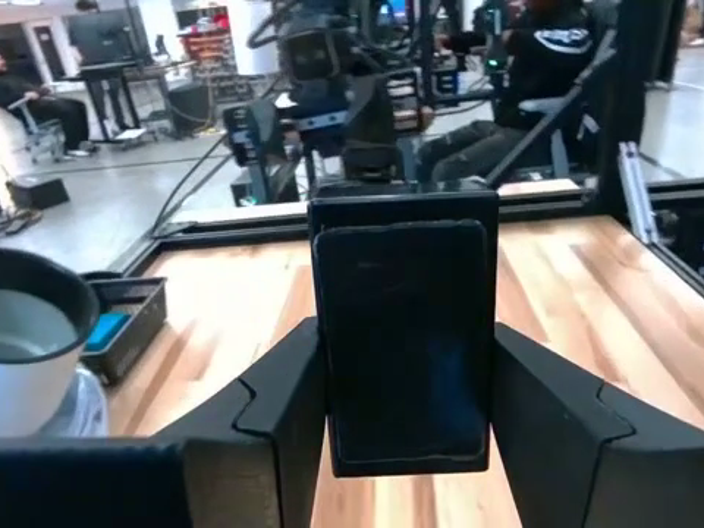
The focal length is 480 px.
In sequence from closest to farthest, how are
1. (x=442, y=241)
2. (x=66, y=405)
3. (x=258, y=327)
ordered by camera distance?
(x=442, y=241), (x=66, y=405), (x=258, y=327)

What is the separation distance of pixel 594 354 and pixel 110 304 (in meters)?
0.58

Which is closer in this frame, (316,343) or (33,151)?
(316,343)

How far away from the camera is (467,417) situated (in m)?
0.10

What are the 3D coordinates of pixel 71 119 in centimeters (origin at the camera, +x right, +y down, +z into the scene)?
(-272.7, -140.2, 464.3)

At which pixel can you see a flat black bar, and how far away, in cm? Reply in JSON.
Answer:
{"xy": [401, 341], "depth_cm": 9.4}

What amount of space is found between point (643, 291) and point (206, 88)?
504.1 cm

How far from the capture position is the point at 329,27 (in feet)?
1.37

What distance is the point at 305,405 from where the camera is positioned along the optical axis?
82 millimetres

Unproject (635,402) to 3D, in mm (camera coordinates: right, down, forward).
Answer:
(41, 20, 67)

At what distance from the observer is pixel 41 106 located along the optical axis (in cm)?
444.5

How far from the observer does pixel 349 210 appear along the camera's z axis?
0.09m

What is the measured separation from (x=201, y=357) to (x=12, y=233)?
12.116 feet

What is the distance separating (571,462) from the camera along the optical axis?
2.64 inches

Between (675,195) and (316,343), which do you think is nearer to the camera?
(316,343)

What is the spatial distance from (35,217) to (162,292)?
3.80 m

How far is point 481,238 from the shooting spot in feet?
0.29

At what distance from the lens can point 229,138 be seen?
44.4 centimetres
